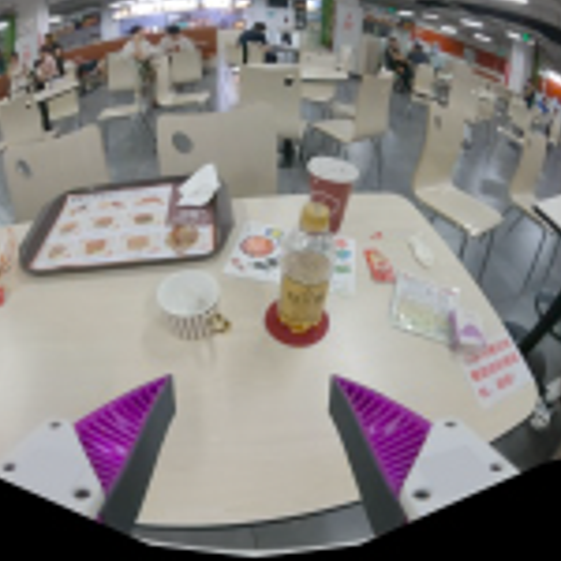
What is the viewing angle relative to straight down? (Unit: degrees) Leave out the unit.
45
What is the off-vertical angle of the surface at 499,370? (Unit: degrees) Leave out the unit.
89
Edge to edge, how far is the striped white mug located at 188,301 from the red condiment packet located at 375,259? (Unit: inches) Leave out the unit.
10.1
